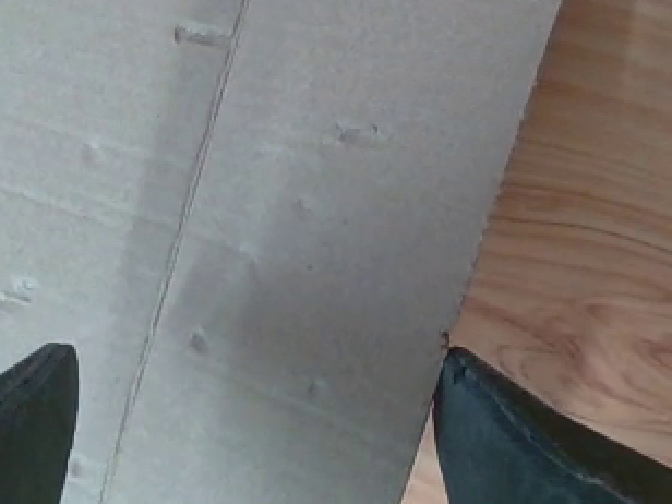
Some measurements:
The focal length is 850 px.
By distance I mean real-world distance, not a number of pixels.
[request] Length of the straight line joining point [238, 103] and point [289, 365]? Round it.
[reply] approx. 5 cm
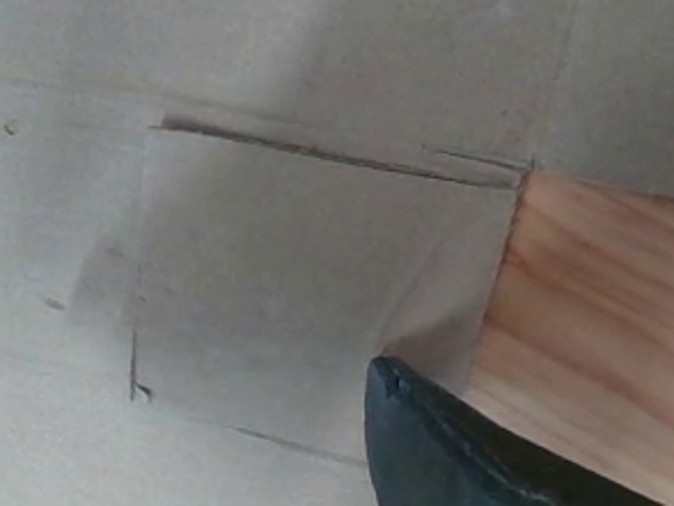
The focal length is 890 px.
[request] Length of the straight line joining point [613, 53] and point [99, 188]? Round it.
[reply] approx. 8 cm
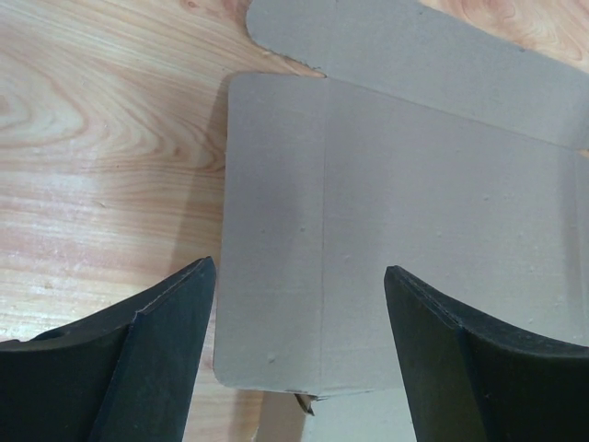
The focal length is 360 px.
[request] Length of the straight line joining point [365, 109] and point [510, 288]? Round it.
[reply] approx. 18 cm
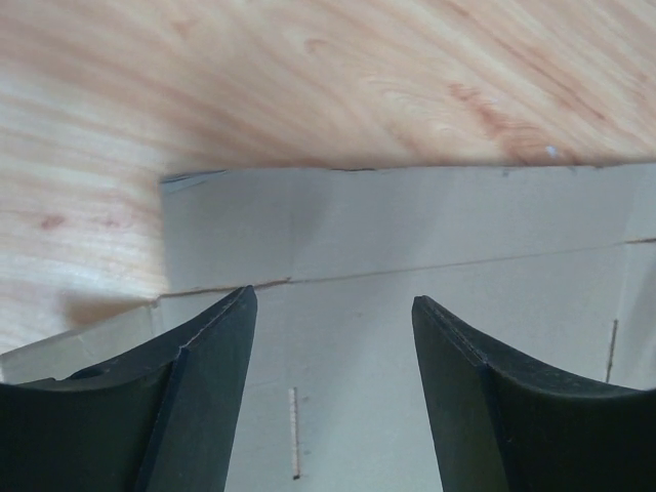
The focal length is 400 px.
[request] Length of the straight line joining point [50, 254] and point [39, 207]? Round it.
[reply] approx. 2 cm
